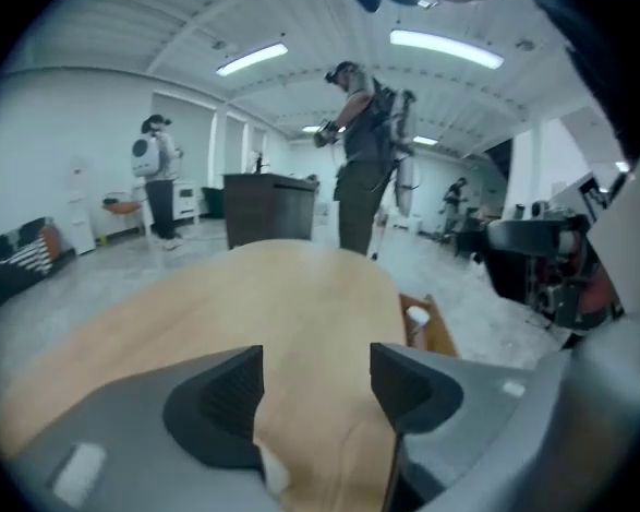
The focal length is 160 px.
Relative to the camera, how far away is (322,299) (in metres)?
0.318

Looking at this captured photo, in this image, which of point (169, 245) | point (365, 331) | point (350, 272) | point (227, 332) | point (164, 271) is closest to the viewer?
point (227, 332)

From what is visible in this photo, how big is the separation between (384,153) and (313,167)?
15.912ft

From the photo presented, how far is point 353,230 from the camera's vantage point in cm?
94.7

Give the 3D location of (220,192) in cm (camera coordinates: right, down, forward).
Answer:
(-187.7, -122.9, 276.1)

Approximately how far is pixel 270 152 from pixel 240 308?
18.760 feet

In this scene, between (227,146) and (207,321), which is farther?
(227,146)

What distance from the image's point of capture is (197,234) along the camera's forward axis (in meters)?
2.065

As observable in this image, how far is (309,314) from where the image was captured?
271 mm

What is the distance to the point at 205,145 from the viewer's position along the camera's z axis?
2.770m

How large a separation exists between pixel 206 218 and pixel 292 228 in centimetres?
283.8

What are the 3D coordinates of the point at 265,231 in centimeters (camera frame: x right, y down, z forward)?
(-37.1, -16.6, 108.4)

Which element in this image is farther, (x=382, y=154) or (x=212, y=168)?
(x=212, y=168)

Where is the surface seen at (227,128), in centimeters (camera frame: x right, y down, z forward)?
(-221.6, -313.8, 313.9)

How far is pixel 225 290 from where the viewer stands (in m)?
0.294

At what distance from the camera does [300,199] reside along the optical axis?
54.72 inches

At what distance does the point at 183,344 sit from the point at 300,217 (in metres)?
1.377

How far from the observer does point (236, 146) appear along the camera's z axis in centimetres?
358.3

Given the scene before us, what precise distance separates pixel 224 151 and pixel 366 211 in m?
4.079

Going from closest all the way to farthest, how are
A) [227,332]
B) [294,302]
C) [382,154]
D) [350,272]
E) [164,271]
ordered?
[227,332] → [294,302] → [350,272] → [382,154] → [164,271]

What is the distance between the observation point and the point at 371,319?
279 mm

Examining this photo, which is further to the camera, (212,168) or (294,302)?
(212,168)

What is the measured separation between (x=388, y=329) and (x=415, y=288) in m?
1.378
